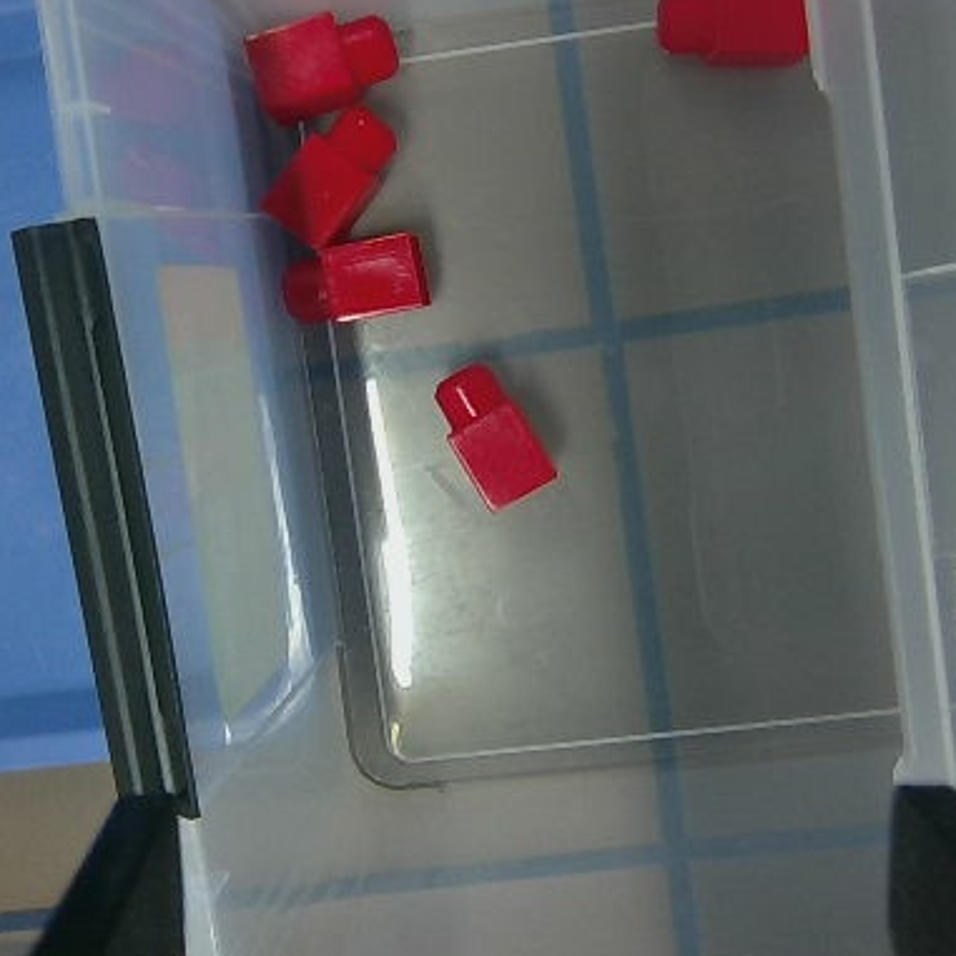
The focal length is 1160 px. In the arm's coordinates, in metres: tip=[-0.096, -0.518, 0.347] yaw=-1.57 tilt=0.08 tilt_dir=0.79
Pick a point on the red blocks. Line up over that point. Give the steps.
Red blocks: at (495, 432)
Spot straight below the gripper: (519, 491)
Error right in the image ≈ -0.009 m
Error up in the image ≈ 0.025 m
Image right, in the arm's axes = (cos(yaw), sin(yaw)) = (cos(-1.57), sin(-1.57)) = (0.001, -1.000)
Image up, in the arm's axes = (-sin(yaw), cos(yaw)) = (1.000, 0.001)
Move = error right · image right + error up · image up = -0.009 · (0.001, -1.000) + 0.025 · (1.000, 0.001) = (0.025, 0.009) m
Target = tip + move = (-0.096, -0.518) + (0.025, 0.009) = (-0.071, -0.509) m
Distance to move = √(0.025² + 0.009²) = 0.027 m
Lined up already (within 0.02 m)? 0.027 ≥ 0.02, so no
